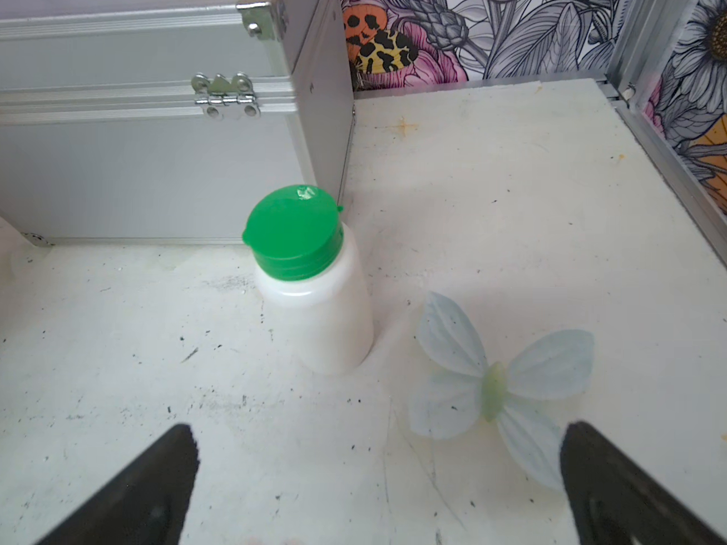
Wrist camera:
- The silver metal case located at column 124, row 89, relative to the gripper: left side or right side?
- left
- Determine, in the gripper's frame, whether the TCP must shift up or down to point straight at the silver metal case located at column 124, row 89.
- up
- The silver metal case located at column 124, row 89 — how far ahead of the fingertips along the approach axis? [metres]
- about 0.145 metres
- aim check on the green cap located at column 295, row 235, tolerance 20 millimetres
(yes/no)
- no
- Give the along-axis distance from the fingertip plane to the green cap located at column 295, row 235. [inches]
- about 3.0 inches
